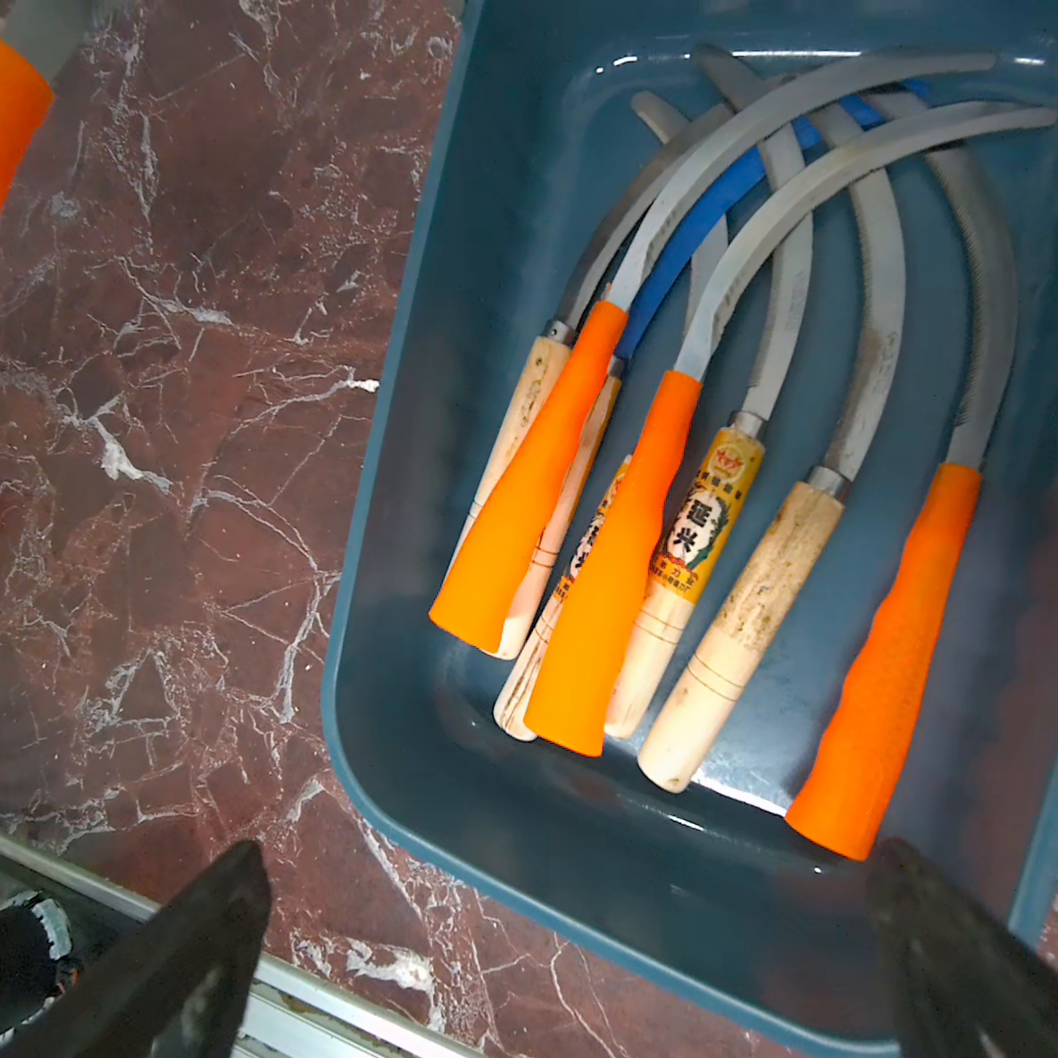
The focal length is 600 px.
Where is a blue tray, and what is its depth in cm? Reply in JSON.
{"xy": [682, 883], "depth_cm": 23.5}
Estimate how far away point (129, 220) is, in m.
0.40
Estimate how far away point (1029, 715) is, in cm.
18.5
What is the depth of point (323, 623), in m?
0.34
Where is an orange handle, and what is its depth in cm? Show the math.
Pixel: (837, 812)
Endpoints: (822, 844), (980, 485)
Size in pixels = √((980 - 822)² + (844 - 485)²) = 392 px
Actual size ≈ 14.1 cm
Depth = focal length · actual size / size in pixels = 600 · 14.1 / 392 = 21.6 cm
